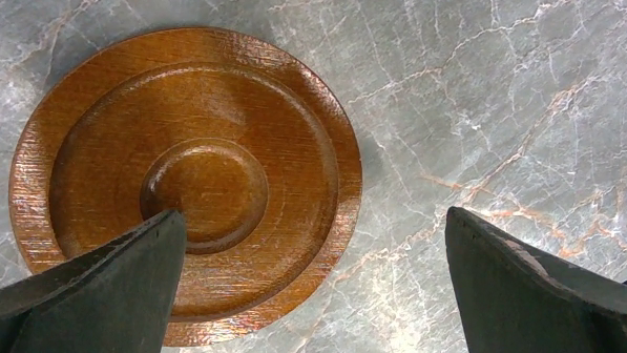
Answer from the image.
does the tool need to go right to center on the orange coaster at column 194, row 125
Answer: nope
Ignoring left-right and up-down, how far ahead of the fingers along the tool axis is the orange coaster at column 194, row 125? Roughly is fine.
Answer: approximately 2cm
